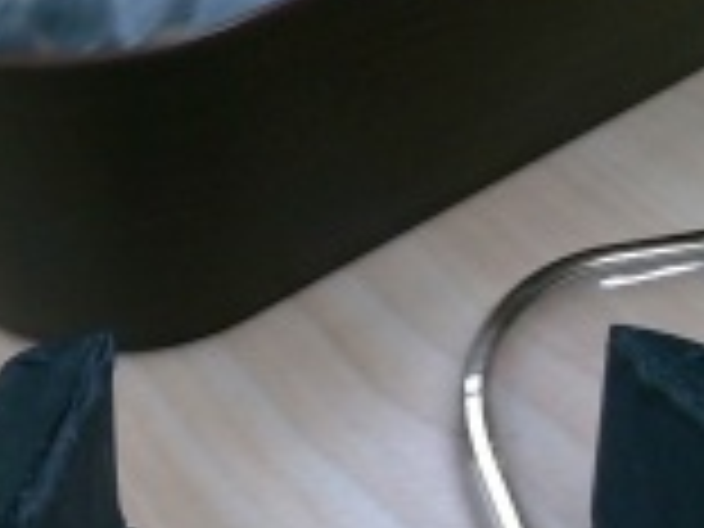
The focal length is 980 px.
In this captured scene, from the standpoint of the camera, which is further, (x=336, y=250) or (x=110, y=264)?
(x=336, y=250)

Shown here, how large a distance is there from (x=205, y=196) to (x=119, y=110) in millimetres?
23

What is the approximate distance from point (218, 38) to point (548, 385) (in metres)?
0.083

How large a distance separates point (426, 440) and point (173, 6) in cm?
7.9

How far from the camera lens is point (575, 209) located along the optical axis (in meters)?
0.199

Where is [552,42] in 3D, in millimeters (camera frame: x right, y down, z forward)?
(35, -39, 181)

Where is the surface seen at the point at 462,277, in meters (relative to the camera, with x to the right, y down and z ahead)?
(0.020, 0.003, 0.186)

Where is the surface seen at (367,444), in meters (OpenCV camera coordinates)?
(0.002, 0.030, 0.161)

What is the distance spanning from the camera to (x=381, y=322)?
0.177 metres

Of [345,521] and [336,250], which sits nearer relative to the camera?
[345,521]

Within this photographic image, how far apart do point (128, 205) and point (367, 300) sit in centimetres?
5.5

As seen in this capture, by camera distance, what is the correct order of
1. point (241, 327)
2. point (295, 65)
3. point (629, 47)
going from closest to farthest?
1. point (295, 65)
2. point (241, 327)
3. point (629, 47)

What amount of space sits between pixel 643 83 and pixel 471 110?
0.183ft

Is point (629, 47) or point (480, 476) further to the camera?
point (629, 47)

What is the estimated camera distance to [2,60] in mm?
121

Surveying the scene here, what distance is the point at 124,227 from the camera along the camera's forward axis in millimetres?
145

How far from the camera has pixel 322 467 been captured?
6.19 inches

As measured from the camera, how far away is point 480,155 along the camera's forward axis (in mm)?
191

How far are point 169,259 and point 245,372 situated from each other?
1.06 inches

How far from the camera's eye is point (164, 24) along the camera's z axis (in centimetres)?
13.9

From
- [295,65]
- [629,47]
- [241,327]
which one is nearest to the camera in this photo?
[295,65]

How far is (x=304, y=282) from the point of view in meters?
0.179

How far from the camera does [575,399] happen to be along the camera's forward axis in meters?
0.169
